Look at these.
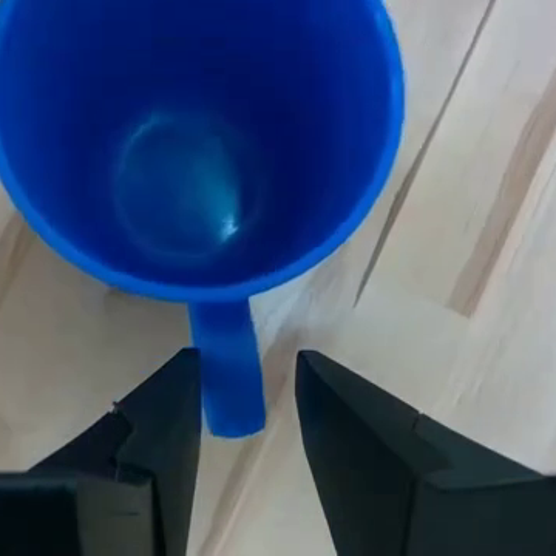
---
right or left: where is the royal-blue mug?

Left

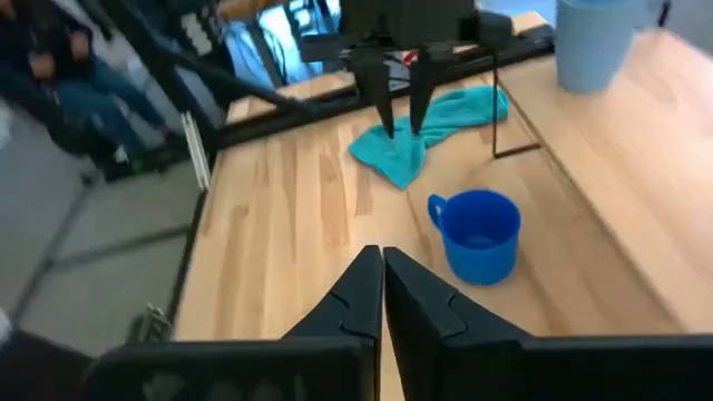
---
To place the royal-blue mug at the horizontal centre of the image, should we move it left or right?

Left

